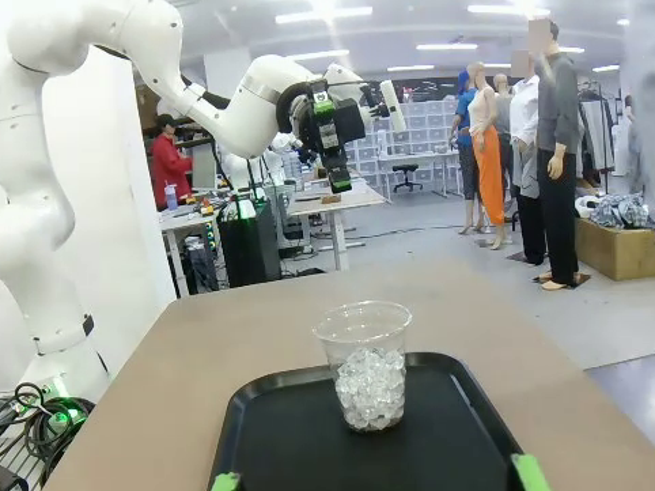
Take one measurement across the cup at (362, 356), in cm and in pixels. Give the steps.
Actual size ≈ 11.6 cm
Endpoints: (362, 302), (362, 430)
Apparent size = 430 - 302 = 128 px
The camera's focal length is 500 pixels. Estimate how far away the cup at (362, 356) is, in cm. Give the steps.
Depth = focal length × actual size / apparent size = 500 × 11.6 / 128 = 45.3 cm
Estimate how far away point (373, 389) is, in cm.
42.9
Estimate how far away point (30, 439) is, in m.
0.692
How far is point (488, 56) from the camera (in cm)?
523.5
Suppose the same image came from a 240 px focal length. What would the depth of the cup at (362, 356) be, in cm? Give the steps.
Depth = focal length × actual size / apparent size = 240 × 11.6 / 128 = 21.8 cm
